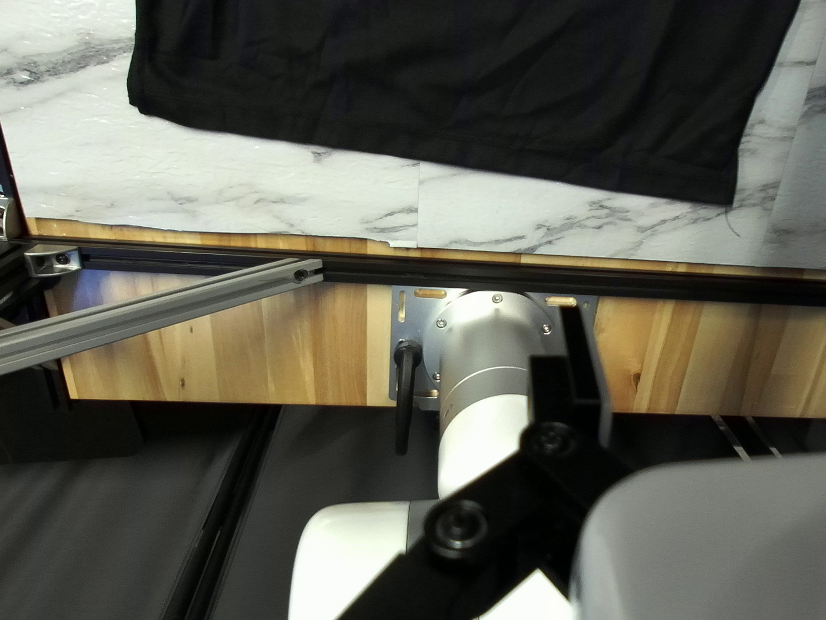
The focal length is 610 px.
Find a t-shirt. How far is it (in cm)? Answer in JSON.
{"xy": [588, 92], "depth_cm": 47.4}
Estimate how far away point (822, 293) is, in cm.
57.1
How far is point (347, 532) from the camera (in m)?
0.31
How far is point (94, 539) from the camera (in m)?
0.83
